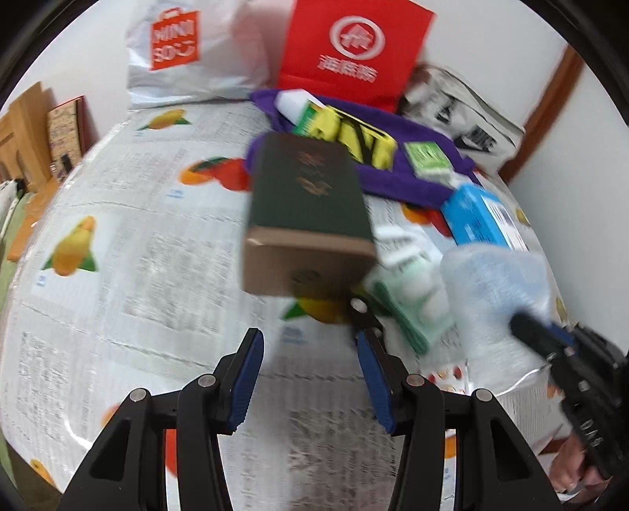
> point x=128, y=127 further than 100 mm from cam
yes
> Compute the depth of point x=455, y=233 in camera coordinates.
approx. 256 mm
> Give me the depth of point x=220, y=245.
approx. 182 mm
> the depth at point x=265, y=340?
approx. 154 mm
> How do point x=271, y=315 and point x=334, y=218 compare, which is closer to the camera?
point x=334, y=218
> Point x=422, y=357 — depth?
approx. 172 mm
